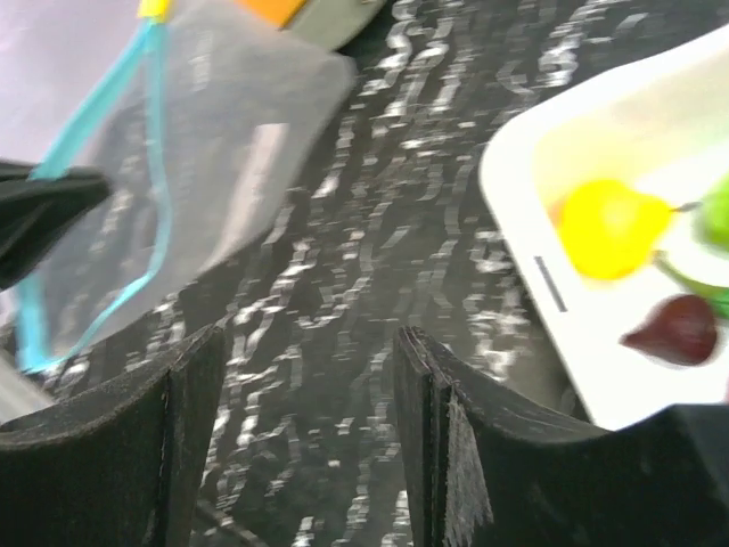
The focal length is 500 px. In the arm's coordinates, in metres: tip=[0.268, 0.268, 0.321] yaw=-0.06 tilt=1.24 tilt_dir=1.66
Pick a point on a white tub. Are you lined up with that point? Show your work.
White tub: pixel (666, 119)
Going straight down, the gripper lands at: (464, 406)
Error right in the picture: about 0.166 m
Error up in the picture: about 0.172 m
Picture right, in the arm's axes = (cos(yaw), sin(yaw)) = (cos(-0.06), sin(-0.06)) = (0.998, -0.060)
Picture up, in the arm's axes = (-sin(yaw), cos(yaw)) = (0.060, 0.998)
Move = error right * picture right + error up * picture up = 0.166 * (0.998, -0.060) + 0.172 * (0.060, 0.998) = (0.176, 0.162) m
Target = tip + move = (0.268, 0.268) + (0.176, 0.162) = (0.444, 0.430) m
Distance to move = sqrt(0.176^2 + 0.162^2) = 0.239 m
Lined up (within 0.02 m)? 0.239 >= 0.02, so no
